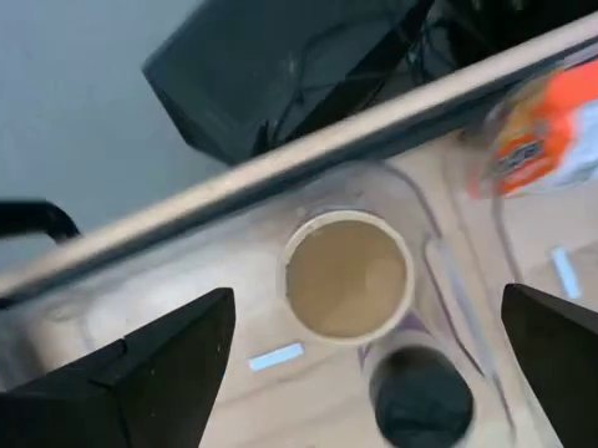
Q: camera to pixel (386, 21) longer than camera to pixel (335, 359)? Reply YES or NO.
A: YES
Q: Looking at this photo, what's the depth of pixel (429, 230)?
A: 0.282 metres
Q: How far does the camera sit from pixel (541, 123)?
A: 0.177 metres
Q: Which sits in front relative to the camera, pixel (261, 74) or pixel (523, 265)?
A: pixel (523, 265)
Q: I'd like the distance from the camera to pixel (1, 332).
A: 0.285 metres
